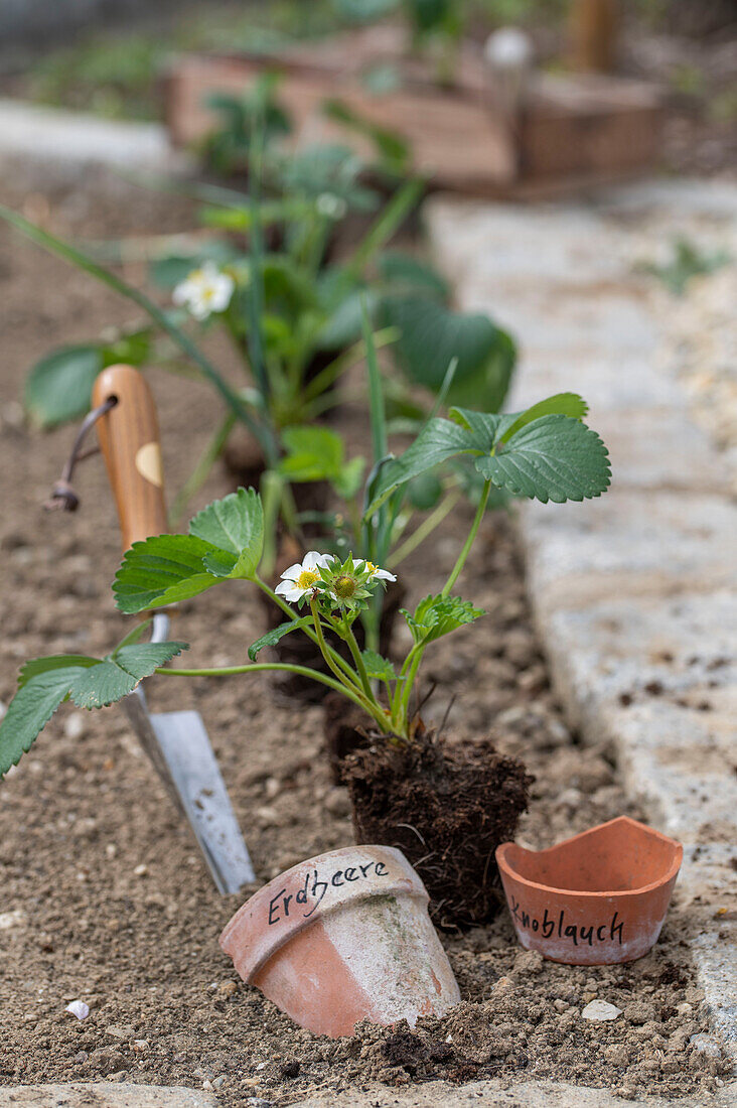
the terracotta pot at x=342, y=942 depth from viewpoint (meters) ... 0.705
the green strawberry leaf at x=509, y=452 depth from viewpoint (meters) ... 0.723
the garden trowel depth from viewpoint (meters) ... 0.812
